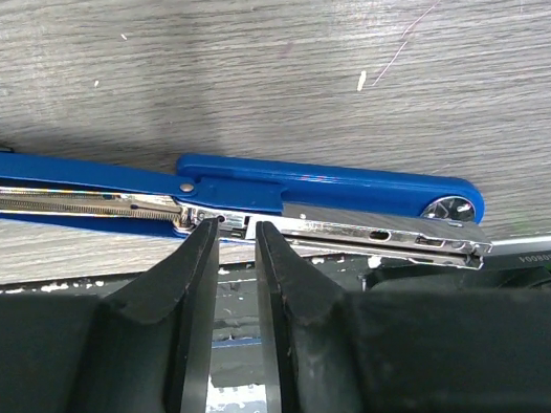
The remaining forward travel before the fingers are even with the blue stapler is 2.5 centimeters.
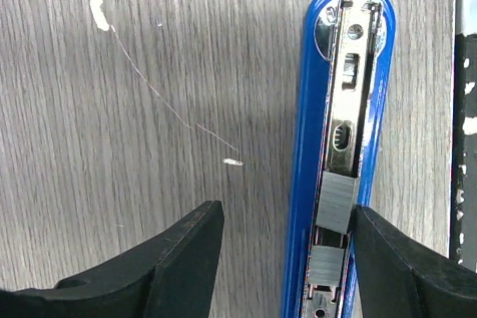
The remaining forward travel before the fingers are even with the blue stapler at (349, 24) is 4.4 centimeters.
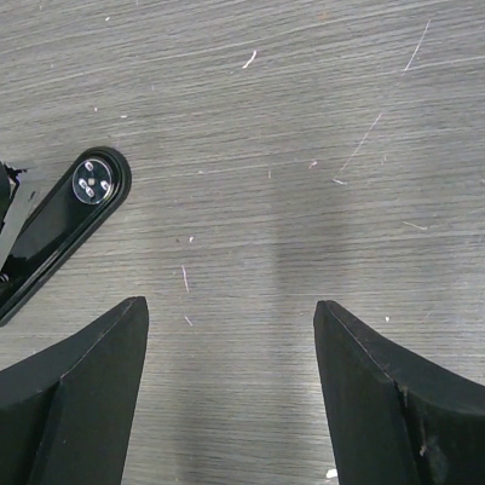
The remaining forward travel before the fingers are even with the stapler is 9.7 centimeters.
